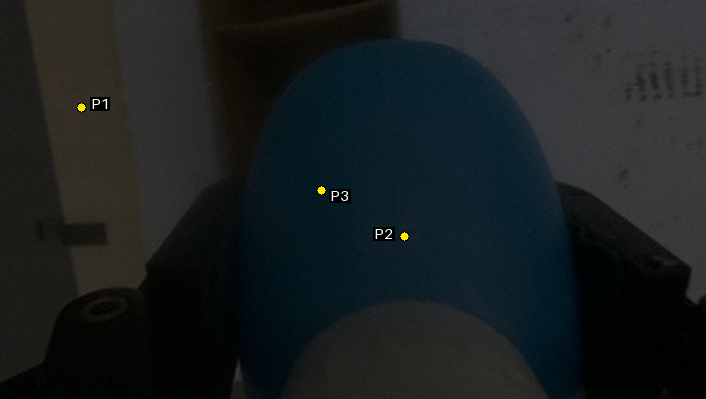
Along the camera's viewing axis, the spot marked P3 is 7.6 centimetres out.
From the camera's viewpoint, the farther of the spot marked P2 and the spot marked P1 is the spot marked P1.
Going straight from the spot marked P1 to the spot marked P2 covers 43.7 centimetres.
